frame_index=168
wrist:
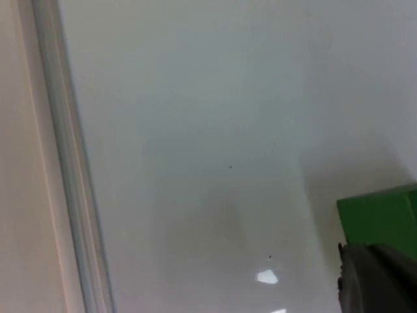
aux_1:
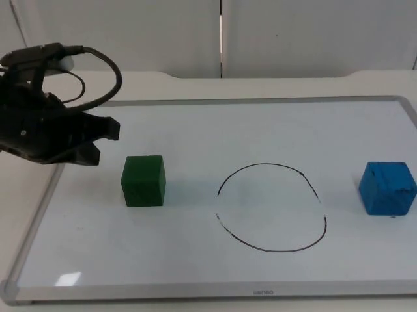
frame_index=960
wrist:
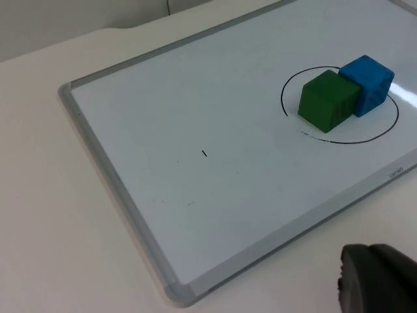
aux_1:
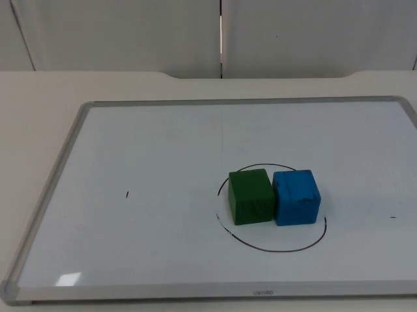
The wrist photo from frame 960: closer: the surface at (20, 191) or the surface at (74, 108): the surface at (20, 191)
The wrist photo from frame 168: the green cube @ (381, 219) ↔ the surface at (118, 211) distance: 11.0 centimeters
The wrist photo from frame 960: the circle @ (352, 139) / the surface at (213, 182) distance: 18.5 centimeters
